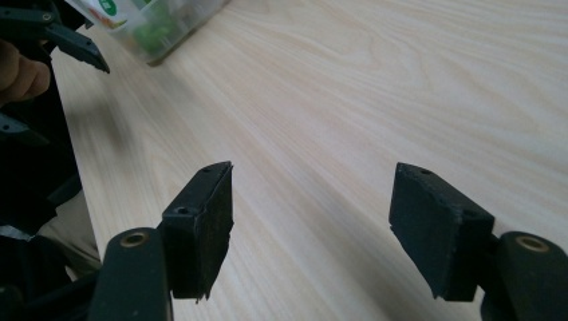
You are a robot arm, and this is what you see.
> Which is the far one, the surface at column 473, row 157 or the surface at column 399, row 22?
The surface at column 399, row 22.
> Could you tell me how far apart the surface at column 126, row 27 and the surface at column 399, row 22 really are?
24.5 cm.
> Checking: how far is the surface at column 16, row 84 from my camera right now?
24.7 cm.
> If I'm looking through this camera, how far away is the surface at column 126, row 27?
27.7 cm.
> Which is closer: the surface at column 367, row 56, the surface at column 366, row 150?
The surface at column 366, row 150.
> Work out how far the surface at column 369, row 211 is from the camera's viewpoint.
15.1 cm.
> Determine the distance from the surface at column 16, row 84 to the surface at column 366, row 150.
29.2 cm.
